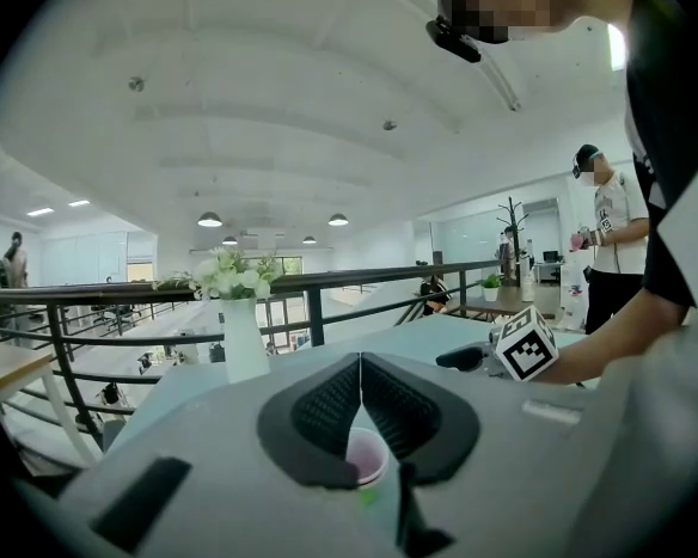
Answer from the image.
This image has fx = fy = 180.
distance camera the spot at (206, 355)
5.584 metres
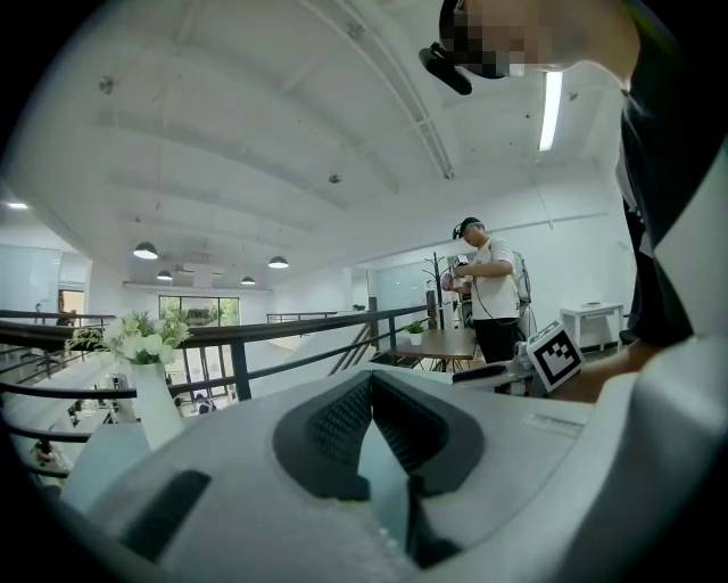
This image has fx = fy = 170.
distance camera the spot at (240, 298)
5.245 metres
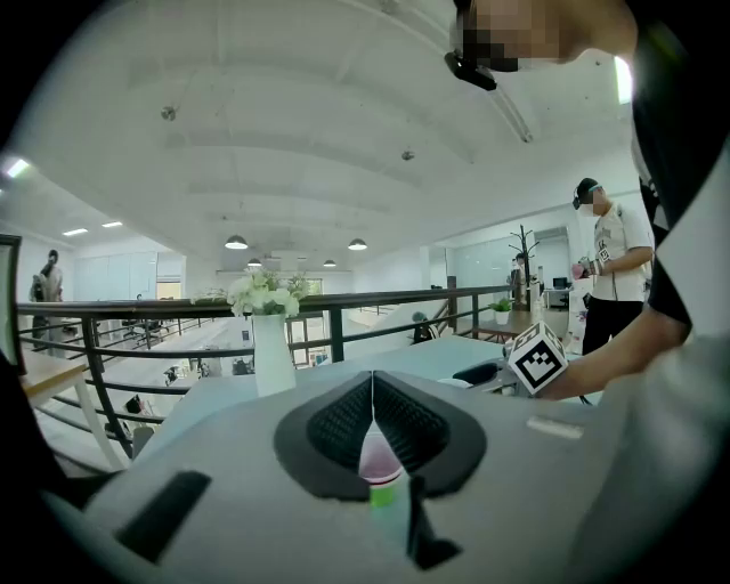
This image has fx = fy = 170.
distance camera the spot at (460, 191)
3.096 metres
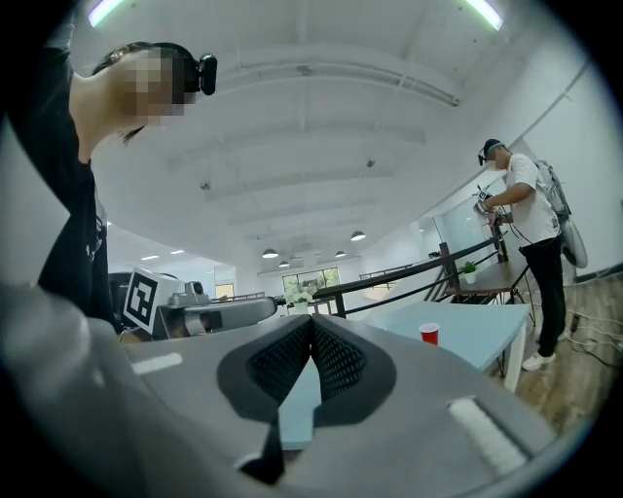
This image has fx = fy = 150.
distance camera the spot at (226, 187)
3.207 metres
